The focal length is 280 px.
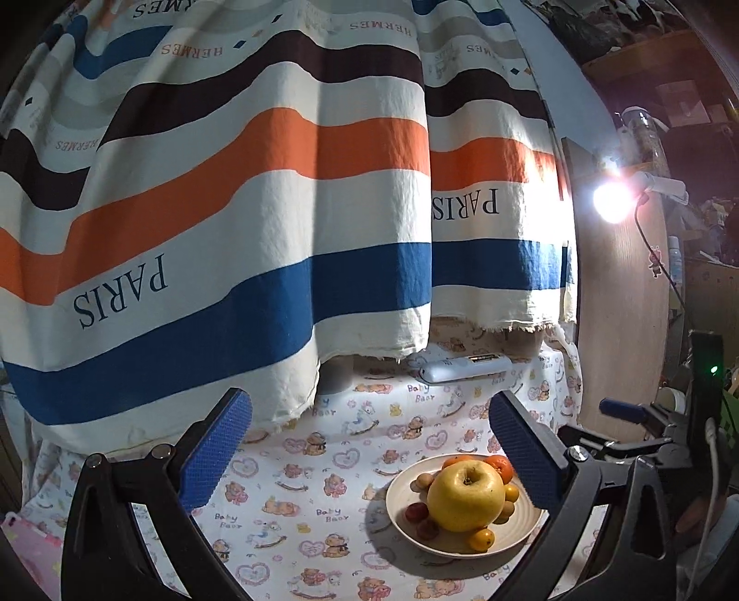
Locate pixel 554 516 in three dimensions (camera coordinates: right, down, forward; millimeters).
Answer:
(45, 50, 43)

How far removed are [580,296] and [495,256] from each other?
0.276 m

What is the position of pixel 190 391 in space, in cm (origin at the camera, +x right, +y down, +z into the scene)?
(-16.3, 7.6, 21.6)

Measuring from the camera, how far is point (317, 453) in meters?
0.315

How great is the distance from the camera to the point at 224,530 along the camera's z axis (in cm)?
22.3

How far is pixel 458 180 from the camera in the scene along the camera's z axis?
0.367 m

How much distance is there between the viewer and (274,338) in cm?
19.4

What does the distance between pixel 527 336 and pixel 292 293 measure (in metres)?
0.412

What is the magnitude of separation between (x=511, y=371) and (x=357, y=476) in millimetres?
282

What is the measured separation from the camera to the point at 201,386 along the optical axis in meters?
0.219

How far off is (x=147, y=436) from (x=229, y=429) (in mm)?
215

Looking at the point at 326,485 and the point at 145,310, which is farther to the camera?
the point at 326,485

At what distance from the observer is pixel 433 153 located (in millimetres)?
377

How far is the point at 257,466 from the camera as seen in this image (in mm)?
292

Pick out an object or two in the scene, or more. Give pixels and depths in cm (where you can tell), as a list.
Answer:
- apple (465,497): 22.1 cm
- wooden panel (619,347)
- striped curtain (231,208): 20.2 cm
- plate (517,532)
- bright lamp (612,199)

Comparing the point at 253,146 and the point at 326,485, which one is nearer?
the point at 253,146

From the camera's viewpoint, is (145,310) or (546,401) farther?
(546,401)

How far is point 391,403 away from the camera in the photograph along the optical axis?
0.338 m
